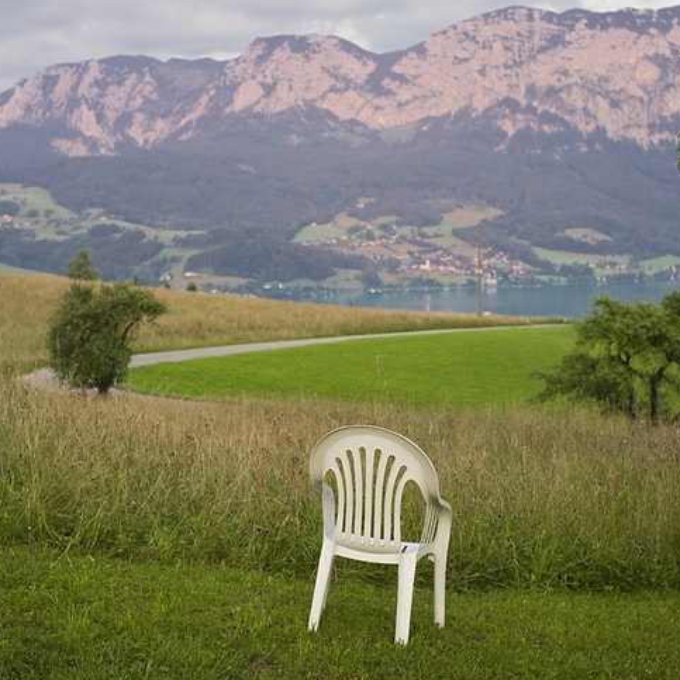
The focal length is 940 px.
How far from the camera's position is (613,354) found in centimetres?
2478

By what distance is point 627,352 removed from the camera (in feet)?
79.9

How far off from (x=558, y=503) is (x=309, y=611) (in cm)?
279

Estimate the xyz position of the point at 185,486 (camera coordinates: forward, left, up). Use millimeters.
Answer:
(8355, 1373, -1299)

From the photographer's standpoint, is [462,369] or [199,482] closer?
[199,482]

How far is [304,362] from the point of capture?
3949 cm

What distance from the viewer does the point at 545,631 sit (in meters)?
5.93

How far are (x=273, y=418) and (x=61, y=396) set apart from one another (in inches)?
122

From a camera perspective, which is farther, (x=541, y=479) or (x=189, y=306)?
(x=189, y=306)

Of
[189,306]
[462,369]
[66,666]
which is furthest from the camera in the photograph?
[189,306]

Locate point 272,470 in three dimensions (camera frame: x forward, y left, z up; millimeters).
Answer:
(8616, 618, -1199)

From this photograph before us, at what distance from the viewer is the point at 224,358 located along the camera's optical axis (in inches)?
1551

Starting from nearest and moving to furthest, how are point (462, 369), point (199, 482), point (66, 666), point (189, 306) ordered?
point (66, 666) < point (199, 482) < point (462, 369) < point (189, 306)

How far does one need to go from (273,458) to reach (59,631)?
3.75m

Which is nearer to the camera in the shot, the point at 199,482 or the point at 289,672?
the point at 289,672

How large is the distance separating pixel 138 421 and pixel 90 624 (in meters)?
4.62

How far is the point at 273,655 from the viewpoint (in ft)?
17.5

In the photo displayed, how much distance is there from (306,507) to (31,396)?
4820 millimetres

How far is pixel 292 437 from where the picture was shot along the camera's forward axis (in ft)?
31.8

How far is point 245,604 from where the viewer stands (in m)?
6.14

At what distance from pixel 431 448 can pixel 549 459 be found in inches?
51.6

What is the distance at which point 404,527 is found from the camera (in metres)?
7.88

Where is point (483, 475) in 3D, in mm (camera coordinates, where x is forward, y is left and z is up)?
(8886, -1362, -1282)
